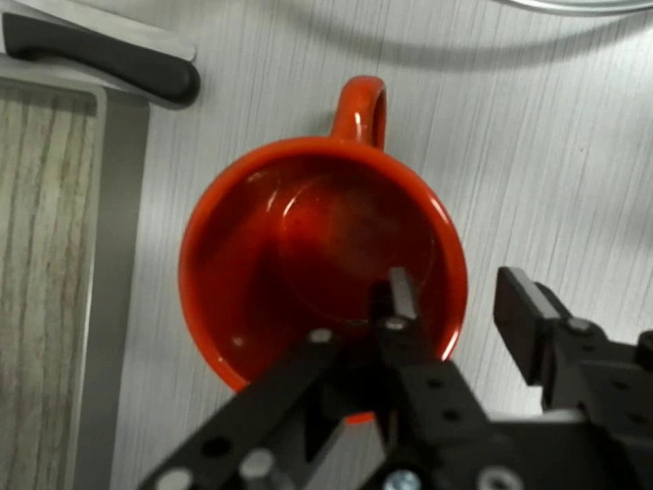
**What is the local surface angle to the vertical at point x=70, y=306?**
88 degrees.

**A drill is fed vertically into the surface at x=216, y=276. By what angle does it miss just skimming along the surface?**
6 degrees.

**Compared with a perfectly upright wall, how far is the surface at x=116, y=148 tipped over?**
4 degrees.

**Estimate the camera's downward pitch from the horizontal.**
74 degrees.

